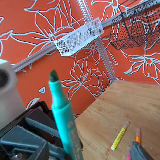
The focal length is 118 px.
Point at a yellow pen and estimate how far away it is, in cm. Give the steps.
Location: (119, 135)
Opposite edges: (112, 150), (128, 121)
Apparent size = sqrt((128 - 112)**2 + (150 - 121)**2) = 33 px
Actual size ~ 13.8 cm
Distance = focal length * actual size / apparent size = 118 * 13.8 / 33 = 49.3 cm
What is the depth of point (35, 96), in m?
0.661
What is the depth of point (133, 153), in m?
0.088
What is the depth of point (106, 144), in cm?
50.1
